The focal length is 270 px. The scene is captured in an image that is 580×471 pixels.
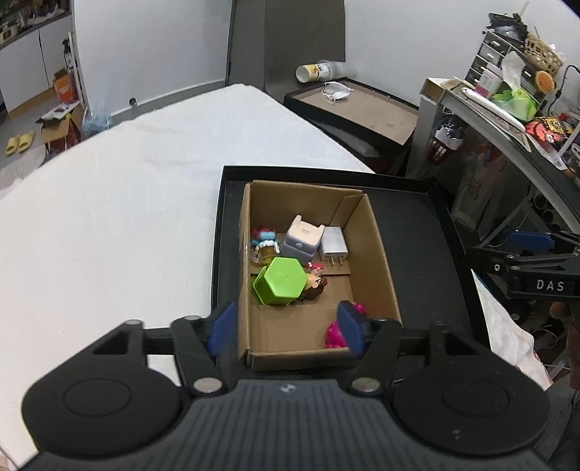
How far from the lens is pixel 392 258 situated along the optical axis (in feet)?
1.367

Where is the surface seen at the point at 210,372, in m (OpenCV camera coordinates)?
(-0.020, 0.035, 0.064)

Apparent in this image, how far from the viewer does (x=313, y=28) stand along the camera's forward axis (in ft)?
2.427

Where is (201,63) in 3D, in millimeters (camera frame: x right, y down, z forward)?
(-542, -1127, 1366)

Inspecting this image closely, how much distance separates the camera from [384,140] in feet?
1.960

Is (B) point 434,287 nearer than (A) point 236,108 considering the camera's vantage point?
Yes

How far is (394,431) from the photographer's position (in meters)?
0.042

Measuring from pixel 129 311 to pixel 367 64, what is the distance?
1111mm

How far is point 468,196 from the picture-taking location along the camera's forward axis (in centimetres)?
67.4

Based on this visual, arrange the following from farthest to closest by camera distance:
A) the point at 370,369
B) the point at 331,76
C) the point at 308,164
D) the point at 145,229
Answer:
the point at 331,76 > the point at 308,164 > the point at 145,229 > the point at 370,369

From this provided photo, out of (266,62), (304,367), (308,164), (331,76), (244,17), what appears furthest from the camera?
(244,17)

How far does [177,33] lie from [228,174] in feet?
4.491

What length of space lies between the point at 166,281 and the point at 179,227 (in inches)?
3.62

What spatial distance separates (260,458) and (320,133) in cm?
62.9

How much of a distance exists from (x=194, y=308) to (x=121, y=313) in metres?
0.105

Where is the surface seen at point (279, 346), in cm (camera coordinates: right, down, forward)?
(-0.9, 12.5, 30.4)

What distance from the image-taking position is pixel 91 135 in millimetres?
1054

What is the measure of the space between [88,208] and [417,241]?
595 mm

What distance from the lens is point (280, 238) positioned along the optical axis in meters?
0.389

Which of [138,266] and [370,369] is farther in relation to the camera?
[138,266]

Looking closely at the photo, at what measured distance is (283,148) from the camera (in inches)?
21.11

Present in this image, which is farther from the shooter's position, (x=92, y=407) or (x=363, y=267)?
(x=363, y=267)

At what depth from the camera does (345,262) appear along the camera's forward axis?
1.251 ft
